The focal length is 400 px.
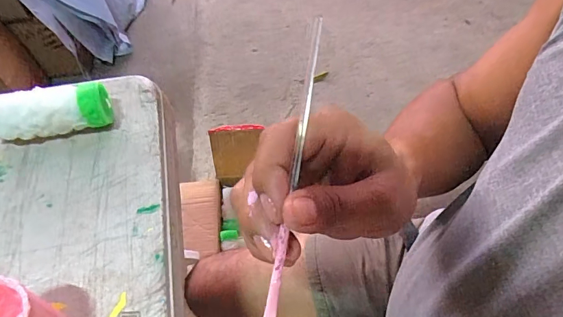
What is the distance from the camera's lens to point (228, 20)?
1.750 m

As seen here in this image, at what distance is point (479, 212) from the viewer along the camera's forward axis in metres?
0.283

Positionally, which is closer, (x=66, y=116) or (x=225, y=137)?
(x=66, y=116)

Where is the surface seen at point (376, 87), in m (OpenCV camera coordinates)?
(0.350, -0.258, 1.473)

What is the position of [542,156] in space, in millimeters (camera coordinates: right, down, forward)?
(158, -1, 236)

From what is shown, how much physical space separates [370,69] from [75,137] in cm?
131.6

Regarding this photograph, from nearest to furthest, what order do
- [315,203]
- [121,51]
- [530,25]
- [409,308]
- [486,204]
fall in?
1. [315,203]
2. [486,204]
3. [530,25]
4. [409,308]
5. [121,51]

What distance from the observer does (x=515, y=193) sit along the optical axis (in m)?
0.252

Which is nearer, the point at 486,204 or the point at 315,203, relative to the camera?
the point at 315,203

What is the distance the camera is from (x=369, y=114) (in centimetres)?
141.4

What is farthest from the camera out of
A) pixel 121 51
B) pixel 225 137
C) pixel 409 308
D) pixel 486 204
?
pixel 121 51

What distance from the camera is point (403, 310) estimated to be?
14.18 inches

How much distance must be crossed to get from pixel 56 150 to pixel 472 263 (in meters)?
0.375

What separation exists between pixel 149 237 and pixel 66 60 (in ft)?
4.918

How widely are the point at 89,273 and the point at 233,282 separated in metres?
0.284

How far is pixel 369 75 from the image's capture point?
1.519m

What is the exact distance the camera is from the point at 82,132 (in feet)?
1.288

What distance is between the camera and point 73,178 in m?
0.365

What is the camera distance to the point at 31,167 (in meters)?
0.372

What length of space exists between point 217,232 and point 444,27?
4.422 ft

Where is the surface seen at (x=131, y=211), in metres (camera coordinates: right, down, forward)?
(-0.128, 0.046, 0.339)

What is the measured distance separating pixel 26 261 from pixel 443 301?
33.2 cm
